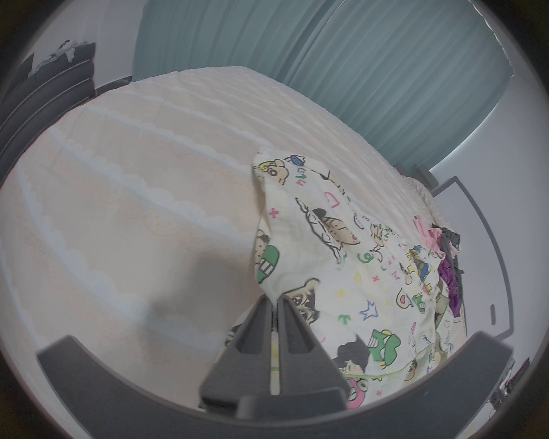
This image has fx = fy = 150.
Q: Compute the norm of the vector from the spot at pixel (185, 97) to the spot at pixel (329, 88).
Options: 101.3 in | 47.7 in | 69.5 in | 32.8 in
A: 47.7 in
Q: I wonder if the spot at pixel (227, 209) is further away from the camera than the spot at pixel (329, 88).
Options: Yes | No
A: No
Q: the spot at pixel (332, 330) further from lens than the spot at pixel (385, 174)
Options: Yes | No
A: No
